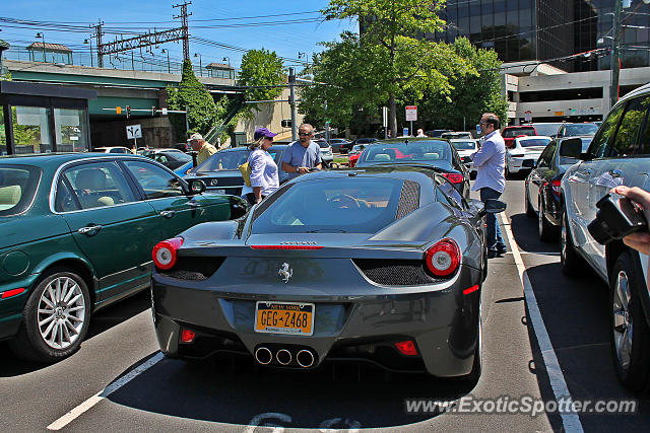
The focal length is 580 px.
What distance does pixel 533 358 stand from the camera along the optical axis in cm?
423

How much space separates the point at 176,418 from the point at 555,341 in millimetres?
2922

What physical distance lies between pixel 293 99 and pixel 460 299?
3669cm

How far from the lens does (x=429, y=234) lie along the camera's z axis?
351 cm

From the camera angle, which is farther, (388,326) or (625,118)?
(625,118)

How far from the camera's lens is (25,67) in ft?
150

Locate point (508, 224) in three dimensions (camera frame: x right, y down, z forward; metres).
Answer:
(3.36, 0.15, 10.65)

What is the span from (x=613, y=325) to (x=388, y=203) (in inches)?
65.0

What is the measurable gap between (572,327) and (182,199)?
4.19m

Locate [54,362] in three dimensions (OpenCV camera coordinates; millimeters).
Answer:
(-2079, 1123, 4461)

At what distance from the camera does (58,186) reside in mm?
4941

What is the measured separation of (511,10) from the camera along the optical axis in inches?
2601

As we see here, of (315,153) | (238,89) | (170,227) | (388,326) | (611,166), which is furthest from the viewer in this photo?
(238,89)

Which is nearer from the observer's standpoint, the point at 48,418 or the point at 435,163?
the point at 48,418

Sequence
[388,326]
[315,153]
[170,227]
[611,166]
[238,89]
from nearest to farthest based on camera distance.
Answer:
[388,326] < [611,166] < [170,227] < [315,153] < [238,89]

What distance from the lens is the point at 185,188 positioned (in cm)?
679

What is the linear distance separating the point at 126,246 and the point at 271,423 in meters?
2.72

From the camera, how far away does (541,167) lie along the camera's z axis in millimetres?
9797

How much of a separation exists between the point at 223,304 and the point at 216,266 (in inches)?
10.2

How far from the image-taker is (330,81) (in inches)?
1367

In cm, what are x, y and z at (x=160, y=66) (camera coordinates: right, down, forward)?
(-1712, -1569, 6062)

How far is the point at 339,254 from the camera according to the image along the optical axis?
10.7 ft

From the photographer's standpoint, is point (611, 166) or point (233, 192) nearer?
point (611, 166)
